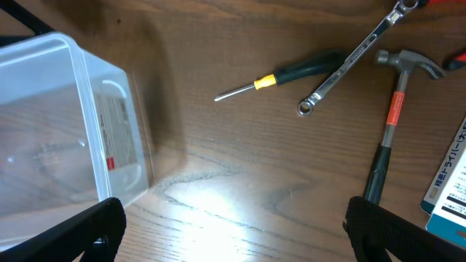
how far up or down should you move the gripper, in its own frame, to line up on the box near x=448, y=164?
Down 5.9 cm
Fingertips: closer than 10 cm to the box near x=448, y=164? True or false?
False
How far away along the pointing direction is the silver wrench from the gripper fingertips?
20.3 cm
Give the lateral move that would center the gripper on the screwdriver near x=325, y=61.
Right 10.0 cm
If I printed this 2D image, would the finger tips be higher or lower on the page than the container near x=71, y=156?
Lower
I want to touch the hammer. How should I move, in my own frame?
Right 18.1 cm / up 3.6 cm / forward 18.0 cm
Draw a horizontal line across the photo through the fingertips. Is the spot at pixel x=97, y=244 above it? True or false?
False
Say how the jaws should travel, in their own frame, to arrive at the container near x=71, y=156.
Left 21.9 cm / down 9.4 cm / forward 20.3 cm
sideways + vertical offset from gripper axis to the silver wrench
Right 17.6 cm / up 8.3 cm
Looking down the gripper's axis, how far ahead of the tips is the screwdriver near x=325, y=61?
18.8 cm
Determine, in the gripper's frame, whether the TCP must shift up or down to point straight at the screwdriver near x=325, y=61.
Up
